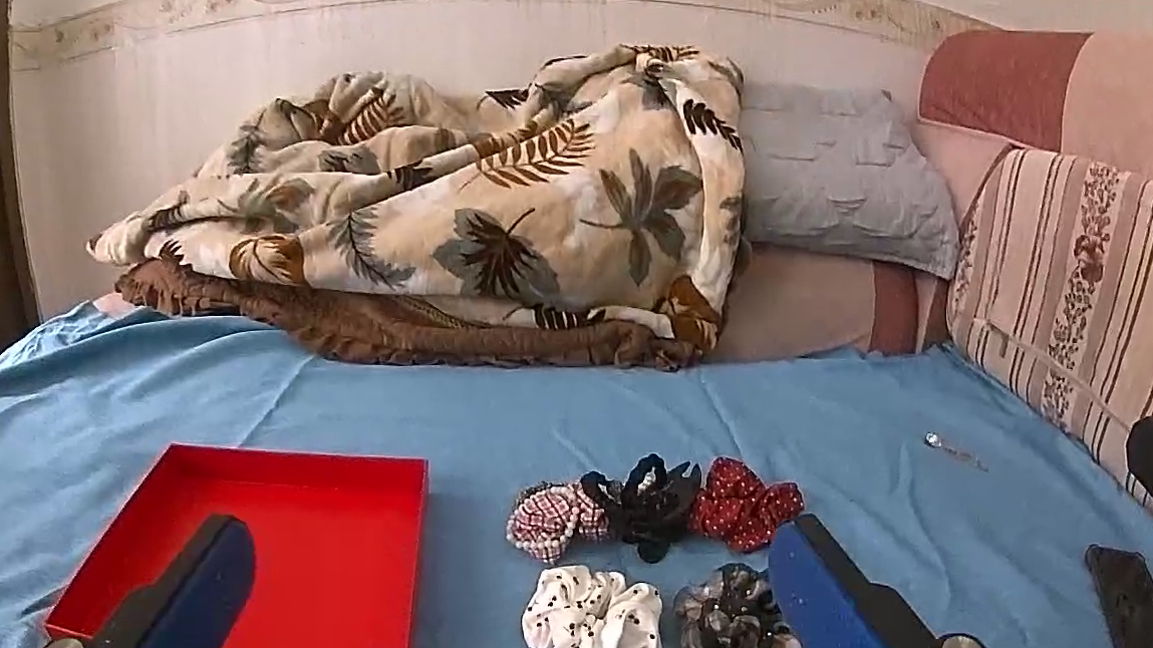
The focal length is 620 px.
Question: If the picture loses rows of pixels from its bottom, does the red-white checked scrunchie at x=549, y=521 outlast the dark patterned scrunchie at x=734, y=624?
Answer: yes

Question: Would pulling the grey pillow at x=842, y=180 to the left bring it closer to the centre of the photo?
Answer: yes

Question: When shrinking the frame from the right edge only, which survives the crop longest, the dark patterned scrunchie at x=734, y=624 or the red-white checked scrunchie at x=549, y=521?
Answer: the red-white checked scrunchie

